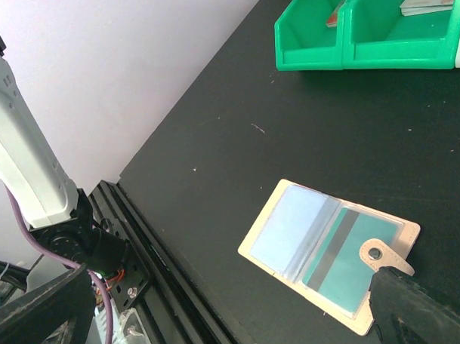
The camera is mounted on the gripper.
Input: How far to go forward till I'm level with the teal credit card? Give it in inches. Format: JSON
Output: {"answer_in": 5.2}
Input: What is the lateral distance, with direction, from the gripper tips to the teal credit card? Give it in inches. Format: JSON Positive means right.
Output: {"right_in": 3.8}
